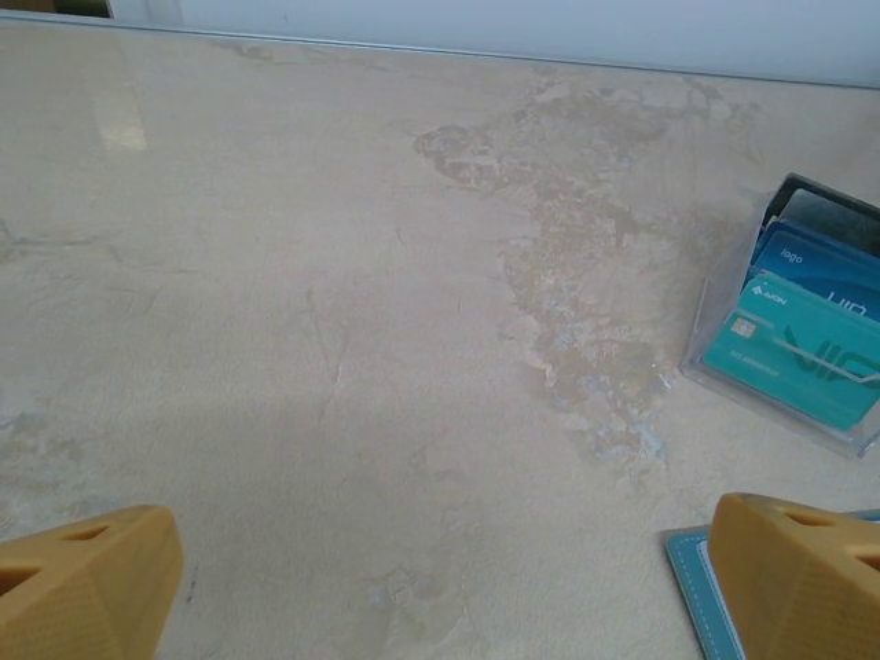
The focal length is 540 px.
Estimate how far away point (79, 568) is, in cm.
7.1
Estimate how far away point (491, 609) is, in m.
0.221
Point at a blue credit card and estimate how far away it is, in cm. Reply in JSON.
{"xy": [842, 275], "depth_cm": 30.2}
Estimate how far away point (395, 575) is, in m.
0.223
